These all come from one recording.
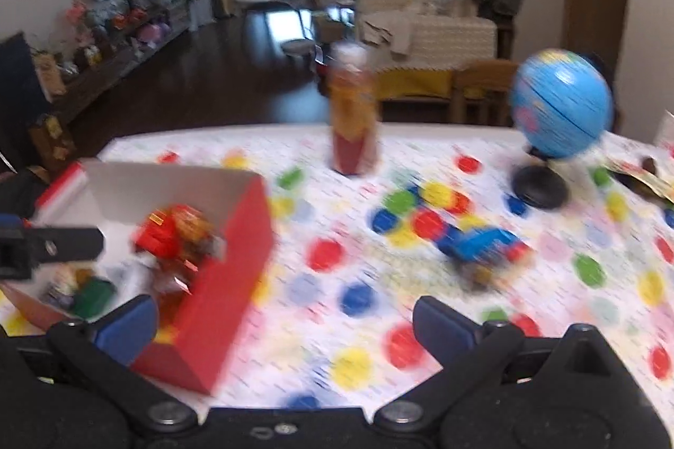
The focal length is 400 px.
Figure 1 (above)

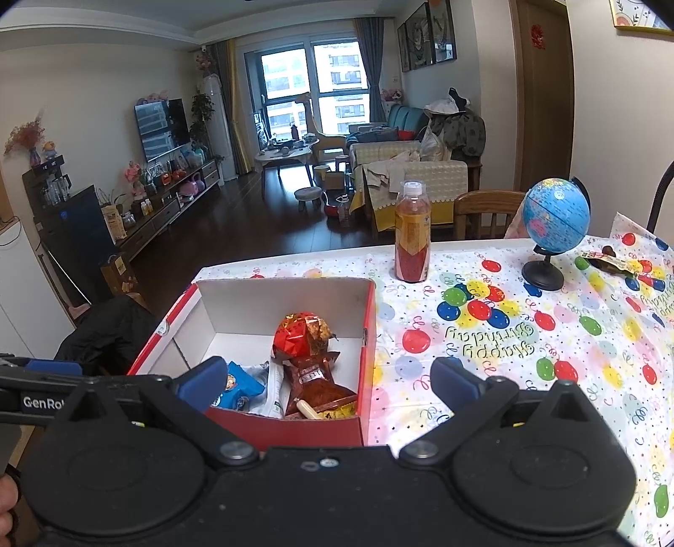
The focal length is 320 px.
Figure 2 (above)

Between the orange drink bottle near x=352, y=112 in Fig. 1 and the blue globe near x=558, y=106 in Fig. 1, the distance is 26.3 centimetres.
